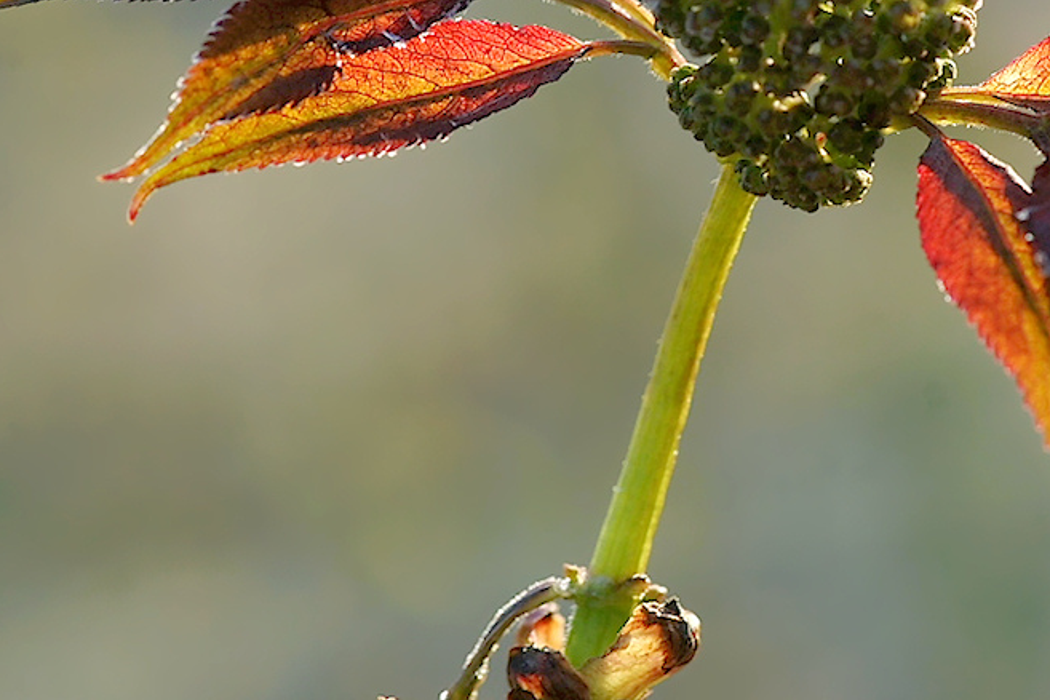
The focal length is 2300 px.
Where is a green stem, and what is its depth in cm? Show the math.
Location: (660, 429)
Edge pixels: (582, 660), (734, 173)
Size in the image = √((734 − 582)² + (660 − 173)²) = 510 px
Physical size ≈ 3.0 cm
Depth = focal length × physical size / size in the image = 2300 × 3.0 / 510 = 13.5 cm
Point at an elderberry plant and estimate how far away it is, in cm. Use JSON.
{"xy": [787, 120], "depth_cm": 13.1}
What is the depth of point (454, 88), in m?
0.137
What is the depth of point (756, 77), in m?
0.132
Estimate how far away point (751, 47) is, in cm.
13.1
